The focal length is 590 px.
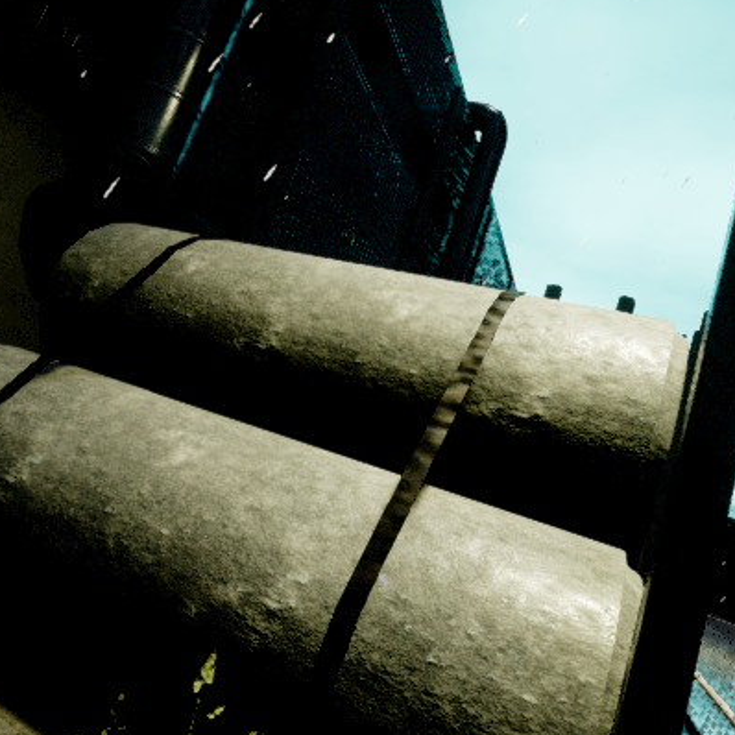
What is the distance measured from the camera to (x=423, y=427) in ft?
13.6

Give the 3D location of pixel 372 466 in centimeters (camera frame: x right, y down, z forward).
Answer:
(3, 69, 414)

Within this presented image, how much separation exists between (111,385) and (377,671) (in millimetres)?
3112

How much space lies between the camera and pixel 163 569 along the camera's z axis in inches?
130

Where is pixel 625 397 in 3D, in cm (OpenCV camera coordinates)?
(162, 19, 373)

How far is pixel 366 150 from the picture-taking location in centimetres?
1535

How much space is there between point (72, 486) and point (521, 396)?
116 inches

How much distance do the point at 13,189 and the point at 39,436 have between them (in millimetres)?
4809

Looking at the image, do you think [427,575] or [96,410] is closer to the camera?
[427,575]

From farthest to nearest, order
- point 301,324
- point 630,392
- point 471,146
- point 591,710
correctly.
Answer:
point 471,146 → point 301,324 → point 630,392 → point 591,710

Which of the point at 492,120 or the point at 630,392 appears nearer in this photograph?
the point at 630,392

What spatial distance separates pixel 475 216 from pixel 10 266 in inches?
634

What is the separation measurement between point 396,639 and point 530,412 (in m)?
1.72

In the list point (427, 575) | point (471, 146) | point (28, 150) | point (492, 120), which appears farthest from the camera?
point (471, 146)

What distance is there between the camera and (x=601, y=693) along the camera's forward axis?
100 inches

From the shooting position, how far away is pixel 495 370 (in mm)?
4046

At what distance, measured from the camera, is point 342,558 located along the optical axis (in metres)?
3.13

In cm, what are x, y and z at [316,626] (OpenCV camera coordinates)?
(-25, 128, 295)

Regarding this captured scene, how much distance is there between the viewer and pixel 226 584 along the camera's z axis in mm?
3166

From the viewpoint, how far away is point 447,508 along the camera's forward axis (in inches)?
137

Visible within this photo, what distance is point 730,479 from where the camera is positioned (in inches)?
80.9

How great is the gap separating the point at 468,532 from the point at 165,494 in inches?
71.0

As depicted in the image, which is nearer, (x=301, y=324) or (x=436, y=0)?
(x=301, y=324)
